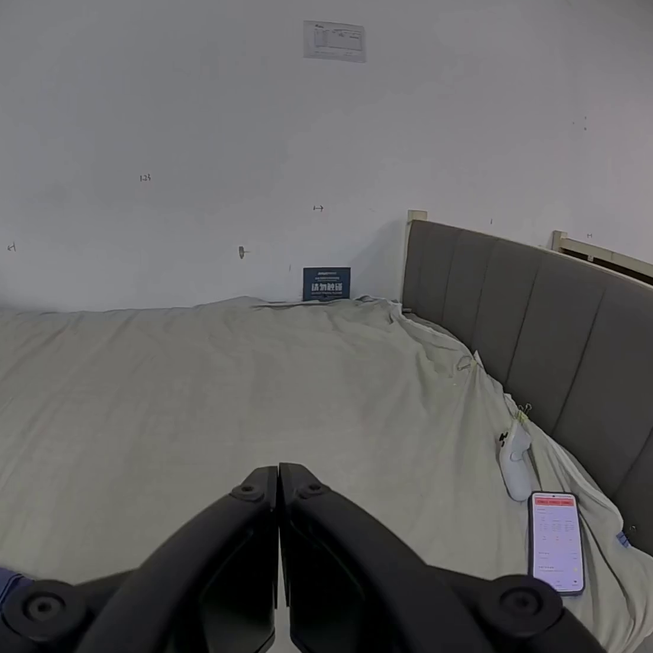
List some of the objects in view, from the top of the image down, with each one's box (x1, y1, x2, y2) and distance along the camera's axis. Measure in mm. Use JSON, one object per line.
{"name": "white paper notice", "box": [304, 21, 366, 62], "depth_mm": 903}
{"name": "dark blue sign", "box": [303, 267, 350, 301], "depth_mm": 1226}

